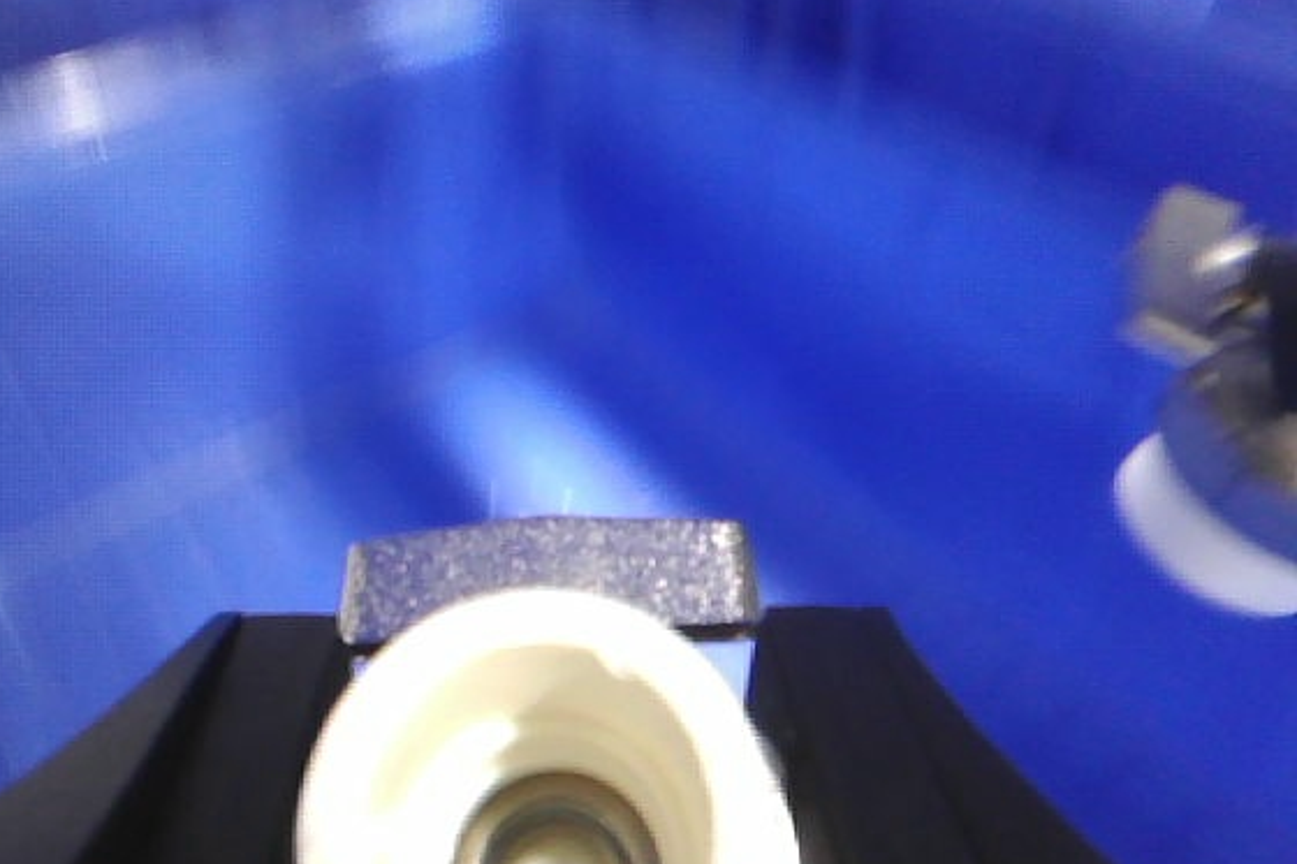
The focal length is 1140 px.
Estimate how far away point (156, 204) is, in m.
0.403
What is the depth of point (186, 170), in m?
0.405
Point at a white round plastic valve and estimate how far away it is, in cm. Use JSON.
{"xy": [543, 730], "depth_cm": 10.1}
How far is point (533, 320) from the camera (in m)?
0.533
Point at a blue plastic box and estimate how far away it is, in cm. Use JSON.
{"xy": [279, 316], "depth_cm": 45.8}
